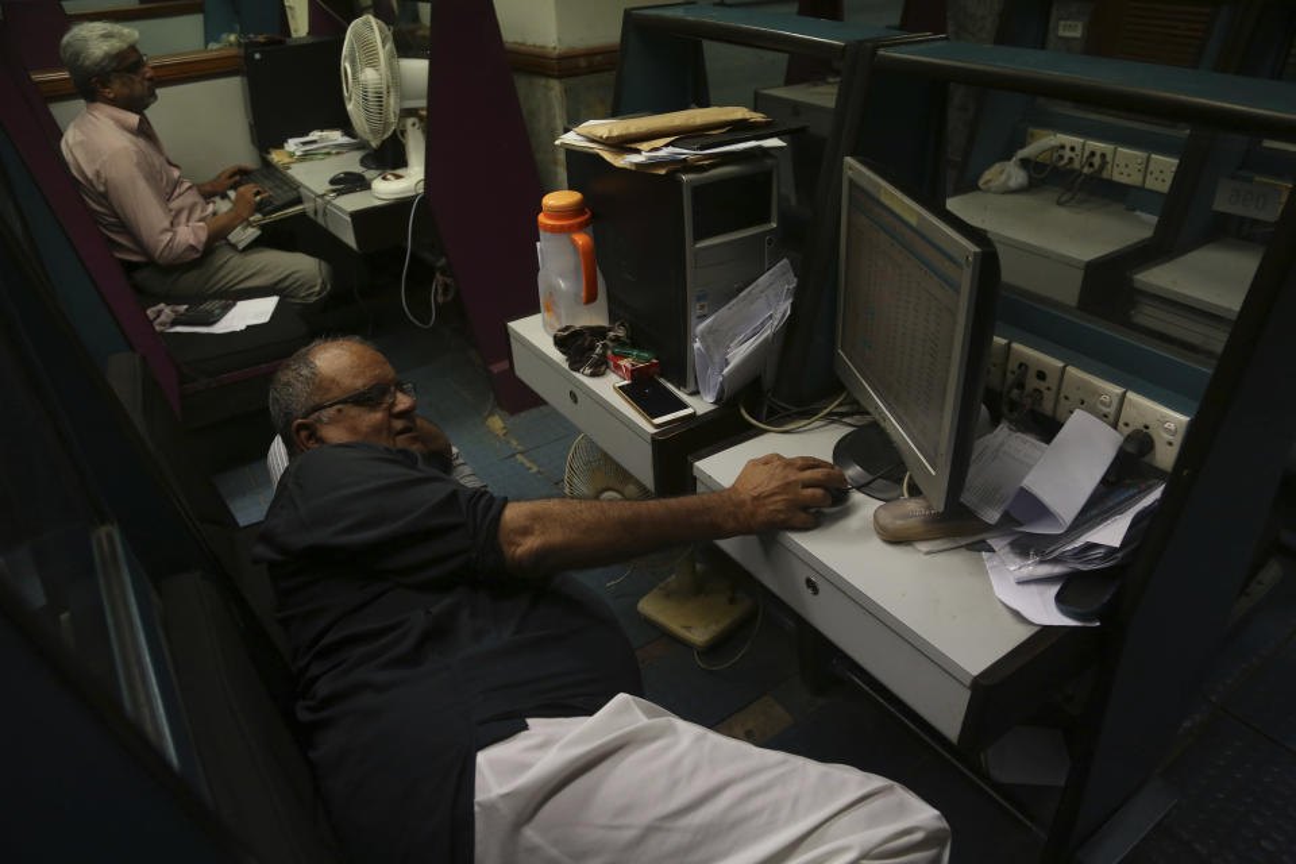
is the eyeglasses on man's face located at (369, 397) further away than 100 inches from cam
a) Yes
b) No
b) No
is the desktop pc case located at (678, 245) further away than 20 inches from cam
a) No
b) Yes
b) Yes
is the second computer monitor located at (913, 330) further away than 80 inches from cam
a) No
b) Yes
a) No
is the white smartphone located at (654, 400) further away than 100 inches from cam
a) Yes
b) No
b) No
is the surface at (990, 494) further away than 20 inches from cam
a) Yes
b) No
a) Yes
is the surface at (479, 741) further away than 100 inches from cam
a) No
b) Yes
a) No
